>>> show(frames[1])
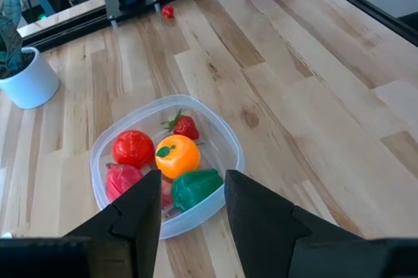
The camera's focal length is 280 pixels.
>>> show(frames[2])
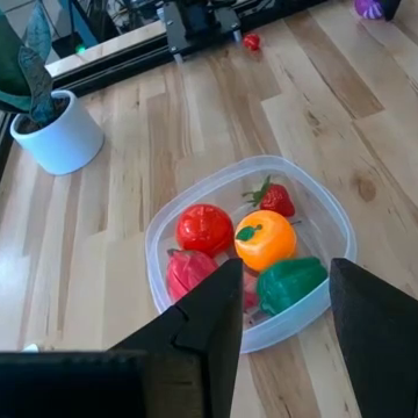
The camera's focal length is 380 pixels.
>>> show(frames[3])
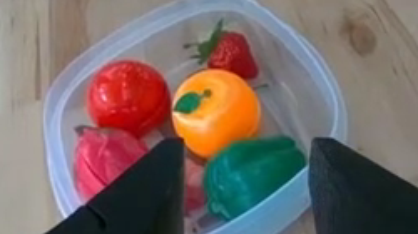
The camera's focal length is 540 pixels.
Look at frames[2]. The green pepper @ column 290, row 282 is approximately 0.034 m in width.
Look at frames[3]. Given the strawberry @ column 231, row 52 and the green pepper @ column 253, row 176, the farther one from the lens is the strawberry.
